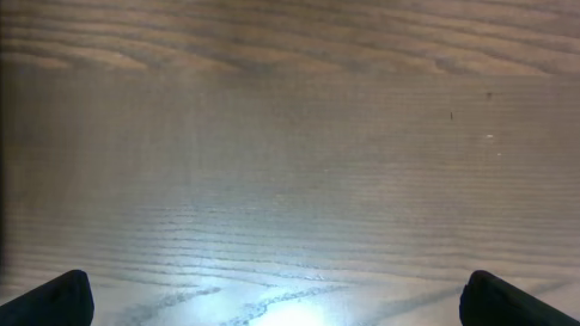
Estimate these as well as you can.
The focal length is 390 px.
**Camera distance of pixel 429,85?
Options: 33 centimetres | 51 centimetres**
33 centimetres

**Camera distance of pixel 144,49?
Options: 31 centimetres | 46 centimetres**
31 centimetres

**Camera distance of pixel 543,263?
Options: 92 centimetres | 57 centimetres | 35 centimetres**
35 centimetres

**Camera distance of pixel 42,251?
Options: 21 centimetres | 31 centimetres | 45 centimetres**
31 centimetres

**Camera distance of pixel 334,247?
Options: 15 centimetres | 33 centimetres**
33 centimetres

